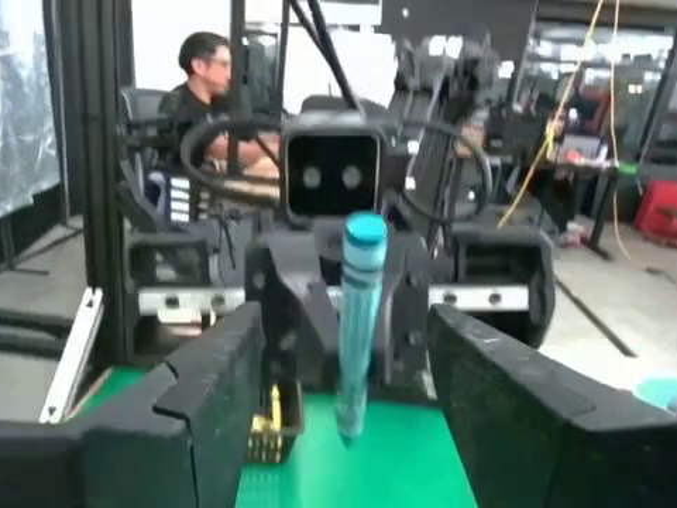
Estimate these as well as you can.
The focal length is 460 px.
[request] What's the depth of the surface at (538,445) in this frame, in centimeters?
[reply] approx. 6.9 centimeters
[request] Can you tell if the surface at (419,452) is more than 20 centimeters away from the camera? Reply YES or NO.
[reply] YES
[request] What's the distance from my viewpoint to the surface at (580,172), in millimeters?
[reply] approx. 3658 millimeters
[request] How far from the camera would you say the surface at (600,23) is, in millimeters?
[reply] approx. 3633 millimeters
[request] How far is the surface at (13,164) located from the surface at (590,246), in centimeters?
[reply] approx. 445.1 centimeters
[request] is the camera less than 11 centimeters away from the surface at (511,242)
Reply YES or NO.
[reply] NO
